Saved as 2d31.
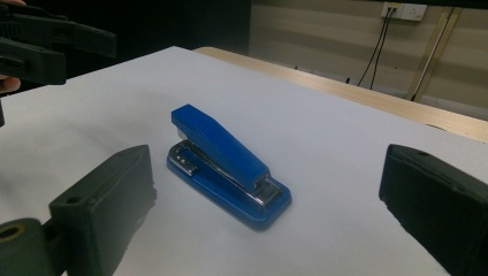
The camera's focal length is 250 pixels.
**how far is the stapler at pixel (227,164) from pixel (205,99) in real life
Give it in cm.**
~19.7 cm

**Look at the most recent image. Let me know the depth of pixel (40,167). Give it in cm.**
~27.2 cm

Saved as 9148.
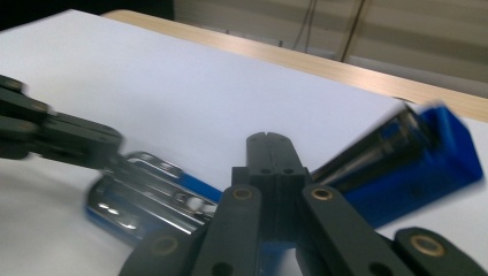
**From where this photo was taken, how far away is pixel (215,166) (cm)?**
~20.2 cm

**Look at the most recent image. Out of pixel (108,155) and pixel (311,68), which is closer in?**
pixel (108,155)

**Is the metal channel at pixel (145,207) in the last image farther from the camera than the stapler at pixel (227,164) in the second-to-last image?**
nope

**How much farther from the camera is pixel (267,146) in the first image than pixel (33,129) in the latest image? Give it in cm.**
14.9 cm

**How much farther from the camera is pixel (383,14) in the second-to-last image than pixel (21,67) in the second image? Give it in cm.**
89.3 cm

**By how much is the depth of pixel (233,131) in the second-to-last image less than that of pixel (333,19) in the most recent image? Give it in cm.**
94.2 cm

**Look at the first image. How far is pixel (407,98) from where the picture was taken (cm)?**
~133.0 cm

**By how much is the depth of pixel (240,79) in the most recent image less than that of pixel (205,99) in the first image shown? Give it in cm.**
8.6 cm

